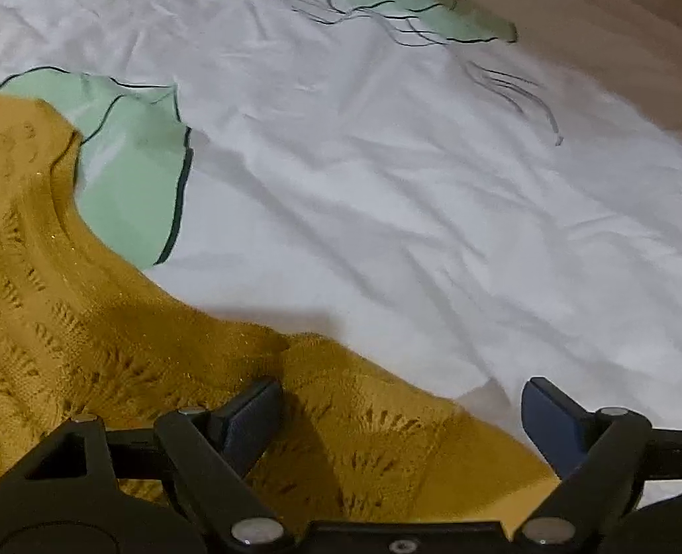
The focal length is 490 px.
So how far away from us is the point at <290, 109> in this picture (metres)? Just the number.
0.270

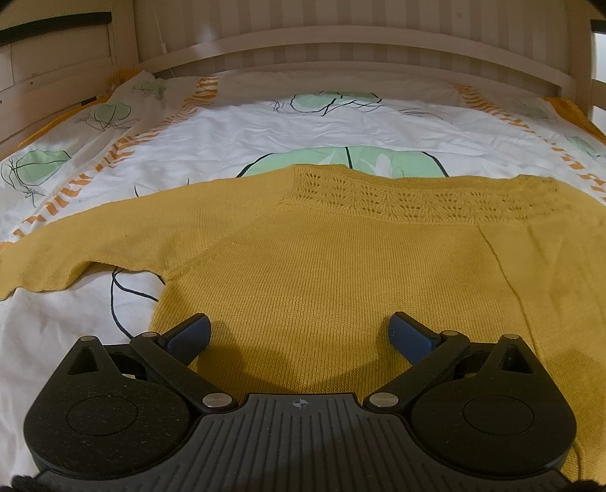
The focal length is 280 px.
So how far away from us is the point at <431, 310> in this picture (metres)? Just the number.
0.122

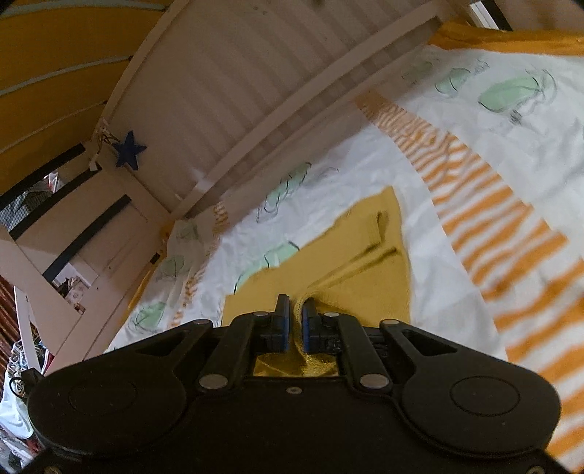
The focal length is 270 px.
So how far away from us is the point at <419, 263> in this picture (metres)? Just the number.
0.272

